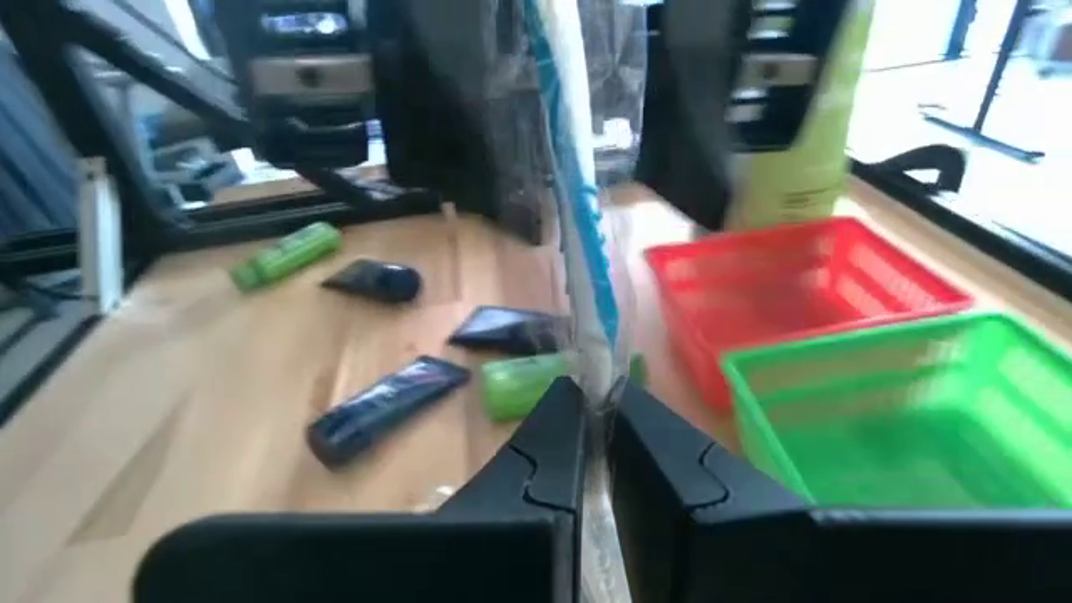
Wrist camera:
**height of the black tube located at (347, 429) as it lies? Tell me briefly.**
Its top is 26 millimetres up.

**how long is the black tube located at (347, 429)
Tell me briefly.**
Around 100 millimetres, longest side.

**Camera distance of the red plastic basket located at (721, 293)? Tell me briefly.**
Depth: 379 millimetres.

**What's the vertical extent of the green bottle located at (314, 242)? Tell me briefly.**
Its top is 25 millimetres up.

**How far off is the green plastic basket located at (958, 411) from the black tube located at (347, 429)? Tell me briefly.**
Roughly 329 millimetres in a straight line.

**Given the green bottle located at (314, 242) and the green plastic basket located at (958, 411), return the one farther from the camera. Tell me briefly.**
The green bottle lies farther out.

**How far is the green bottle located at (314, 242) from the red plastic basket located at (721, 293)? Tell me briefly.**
Best guess: 364 millimetres.

